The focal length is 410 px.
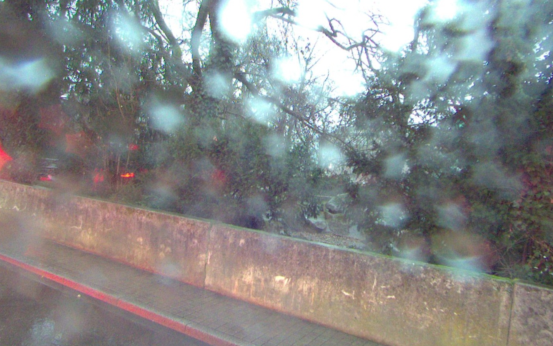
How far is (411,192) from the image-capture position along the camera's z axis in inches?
236

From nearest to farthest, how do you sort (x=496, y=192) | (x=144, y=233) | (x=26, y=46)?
1. (x=496, y=192)
2. (x=144, y=233)
3. (x=26, y=46)

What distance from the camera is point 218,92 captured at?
25.8ft

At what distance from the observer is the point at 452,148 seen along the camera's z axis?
21.7 ft

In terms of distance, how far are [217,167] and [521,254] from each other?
4.31 m

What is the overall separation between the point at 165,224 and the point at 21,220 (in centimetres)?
352

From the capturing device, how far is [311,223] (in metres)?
6.68

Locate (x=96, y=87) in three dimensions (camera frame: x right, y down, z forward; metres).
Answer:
(-3.58, -1.63, 8.22)

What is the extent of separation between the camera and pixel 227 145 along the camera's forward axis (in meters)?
6.42

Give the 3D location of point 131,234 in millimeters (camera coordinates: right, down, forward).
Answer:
(-2055, 838, 5777)

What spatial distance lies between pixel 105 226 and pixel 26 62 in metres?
4.25

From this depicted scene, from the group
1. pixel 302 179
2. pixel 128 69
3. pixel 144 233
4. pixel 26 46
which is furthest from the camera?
pixel 26 46

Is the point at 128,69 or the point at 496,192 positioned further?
the point at 128,69

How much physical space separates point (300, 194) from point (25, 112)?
263 inches

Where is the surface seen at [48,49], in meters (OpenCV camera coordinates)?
(-4.56, -2.36, 8.26)

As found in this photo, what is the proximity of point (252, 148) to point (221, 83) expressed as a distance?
80.3 inches

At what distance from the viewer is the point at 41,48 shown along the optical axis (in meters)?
8.40

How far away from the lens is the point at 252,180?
6.02 m

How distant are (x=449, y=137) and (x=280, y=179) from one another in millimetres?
2722

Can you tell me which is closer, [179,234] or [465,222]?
[179,234]

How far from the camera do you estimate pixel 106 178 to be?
27.4ft

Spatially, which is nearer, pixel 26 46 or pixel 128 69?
pixel 128 69

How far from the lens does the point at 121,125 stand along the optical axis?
8.65 m
